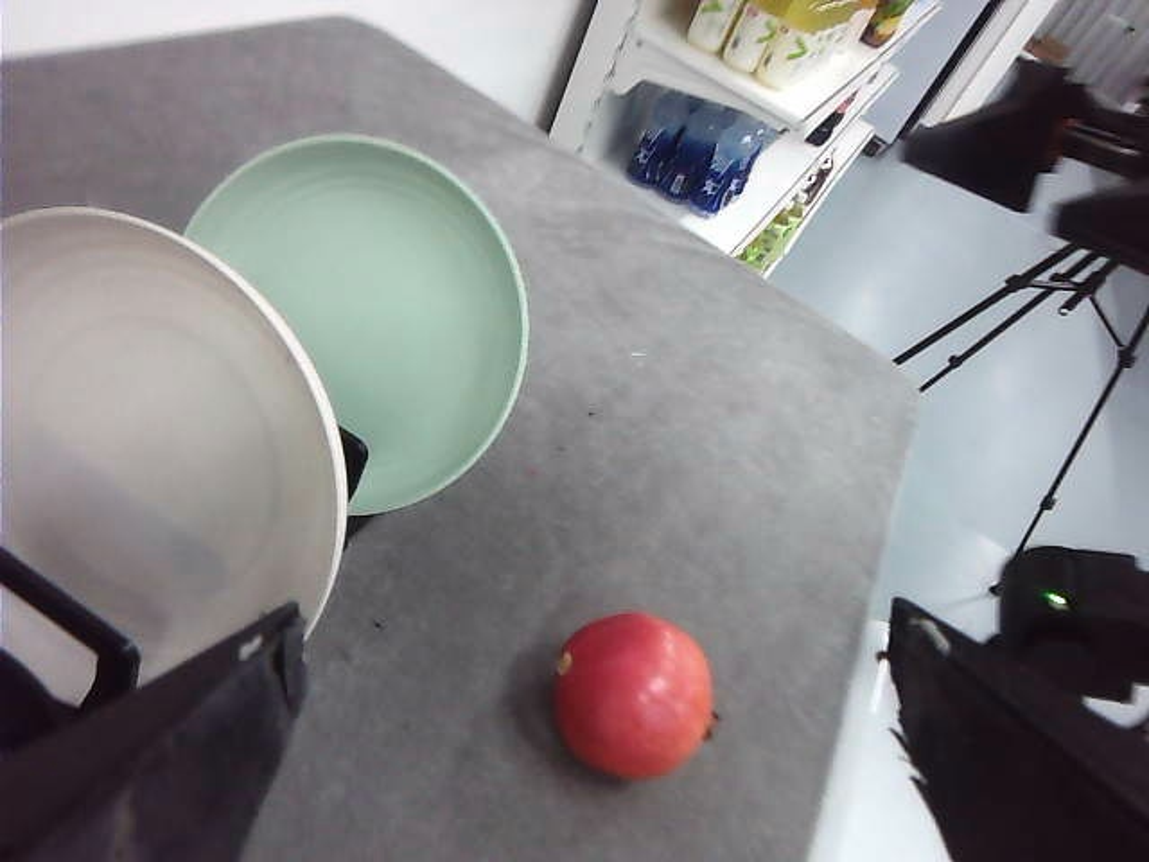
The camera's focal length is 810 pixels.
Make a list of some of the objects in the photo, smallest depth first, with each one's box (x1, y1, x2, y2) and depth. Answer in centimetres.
1. red pomegranate: [555, 612, 716, 779], 39.2 cm
2. light green plate: [185, 135, 528, 514], 46.1 cm
3. white shelf: [610, 0, 941, 136], 153.4 cm

